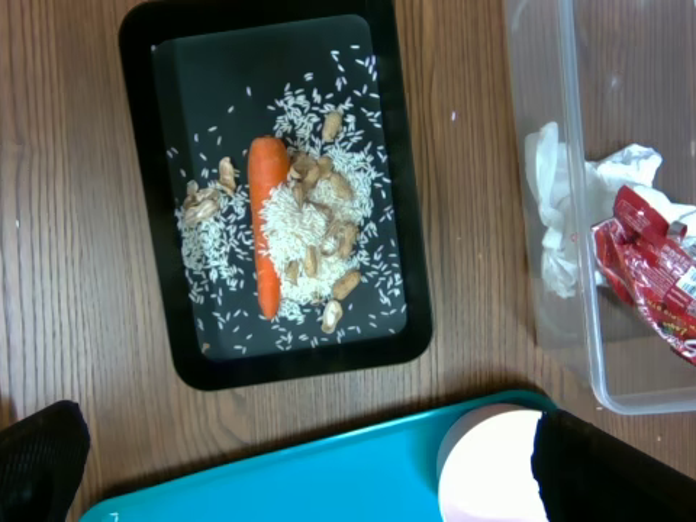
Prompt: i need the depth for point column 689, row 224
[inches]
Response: About 13.3 in.

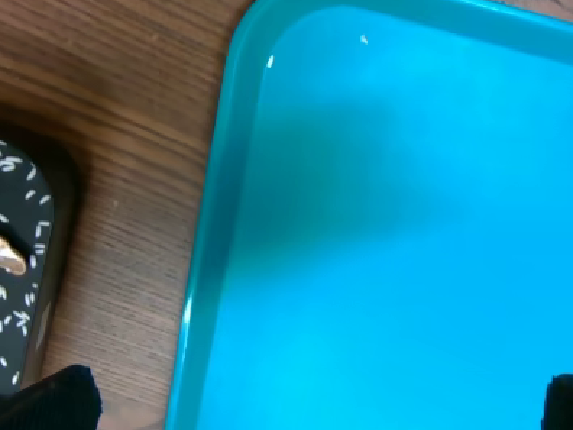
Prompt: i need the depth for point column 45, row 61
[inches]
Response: About 8.5 in.

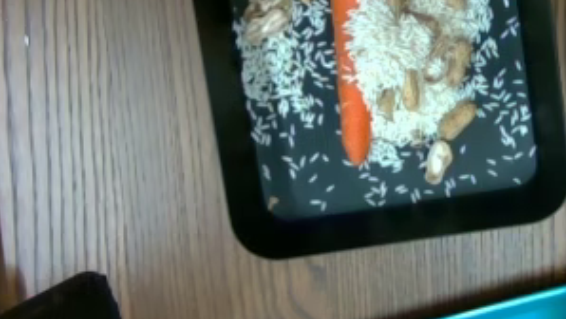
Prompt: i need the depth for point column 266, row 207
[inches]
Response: About 15.1 in.

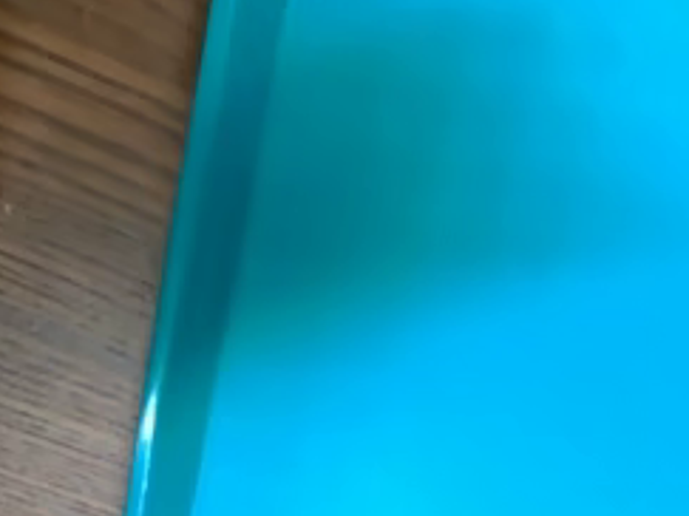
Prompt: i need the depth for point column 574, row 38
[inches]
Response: About 8.5 in.

